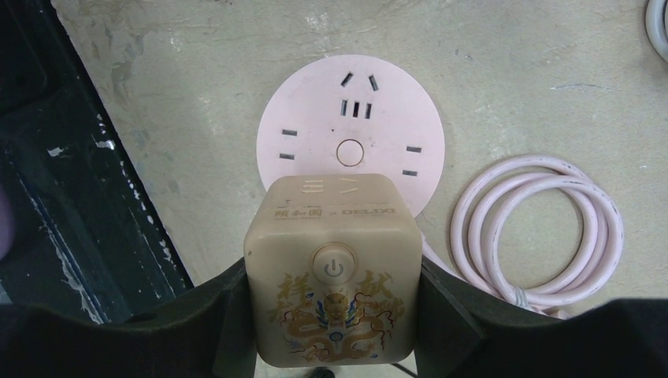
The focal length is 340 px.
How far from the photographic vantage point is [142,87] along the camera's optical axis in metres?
0.205

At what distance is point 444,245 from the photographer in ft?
0.726

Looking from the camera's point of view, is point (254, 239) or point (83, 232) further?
point (83, 232)

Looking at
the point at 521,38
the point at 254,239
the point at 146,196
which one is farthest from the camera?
the point at 146,196

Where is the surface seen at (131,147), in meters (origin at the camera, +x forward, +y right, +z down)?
(0.212, -0.130, -0.029)

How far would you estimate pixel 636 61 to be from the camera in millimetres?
198

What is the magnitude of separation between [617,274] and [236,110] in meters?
0.267

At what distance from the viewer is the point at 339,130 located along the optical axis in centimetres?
18.0

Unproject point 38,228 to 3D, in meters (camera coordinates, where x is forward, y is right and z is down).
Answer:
(0.215, -0.192, 0.022)

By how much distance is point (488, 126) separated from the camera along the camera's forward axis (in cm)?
20.6

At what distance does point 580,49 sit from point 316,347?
21.8 cm

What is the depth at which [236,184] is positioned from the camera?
21.5cm

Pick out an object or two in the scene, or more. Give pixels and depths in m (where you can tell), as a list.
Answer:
- black base rail (63, 198): 0.213 m
- cream cube socket (332, 268): 0.103 m
- round pink socket (350, 134): 0.180 m
- coiled pink cable (537, 228)

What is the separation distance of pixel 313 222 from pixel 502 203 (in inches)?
6.13

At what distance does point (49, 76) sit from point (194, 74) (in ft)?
0.277

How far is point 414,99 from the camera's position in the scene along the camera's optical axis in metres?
0.176

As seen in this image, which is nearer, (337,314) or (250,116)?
(337,314)

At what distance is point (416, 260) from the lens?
0.105 m
